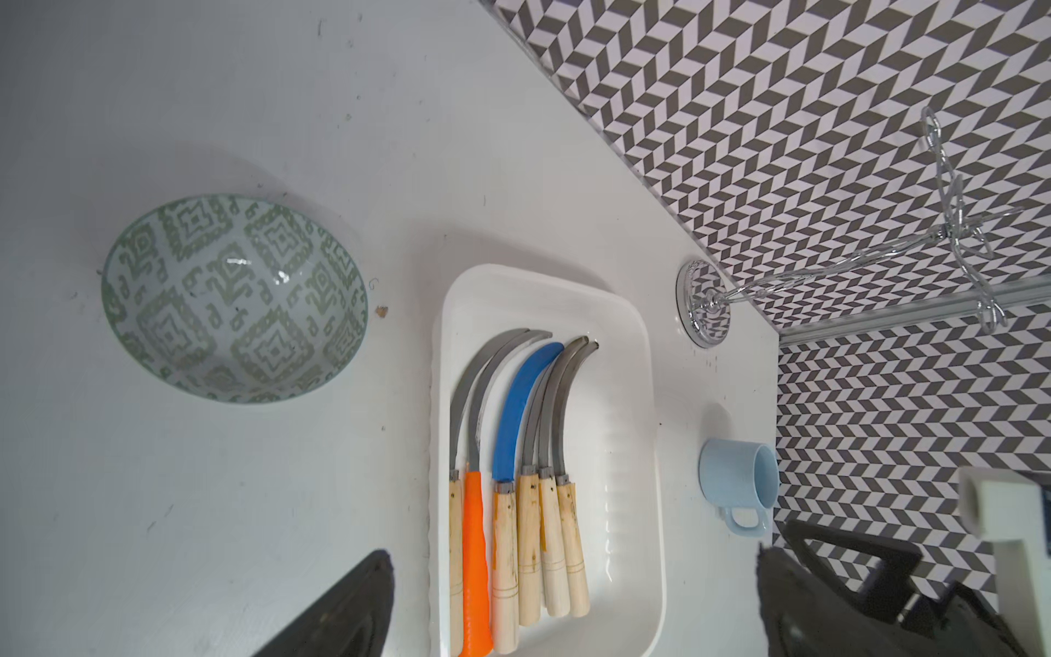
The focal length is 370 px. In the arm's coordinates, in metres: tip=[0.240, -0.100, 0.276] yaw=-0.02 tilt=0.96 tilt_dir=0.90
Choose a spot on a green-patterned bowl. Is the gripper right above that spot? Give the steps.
Green-patterned bowl: pixel (234, 299)
Where the gripper would land: (334, 481)
Offset right in the picture ≈ -0.078 m
Offset up in the picture ≈ 0.116 m
Picture right, in the arm's axes = (cos(yaw), sin(yaw)) = (cos(-0.02), sin(-0.02)) = (1.000, -0.020)
Picture up, in the arm's axes = (-sin(yaw), cos(yaw)) = (0.020, 1.000)
Move = offset right × picture right + offset up × picture up = -0.078 × (1.000, -0.020) + 0.116 × (0.020, 1.000) = (-0.076, 0.118) m
Goal = tip + move = (0.240, -0.100) + (-0.076, 0.118) = (0.164, 0.018) m
Distance to move = √((-0.076)² + 0.118²) = 0.140 m
Lined up (within 0.02 m)? 0.140 ≥ 0.02, so no
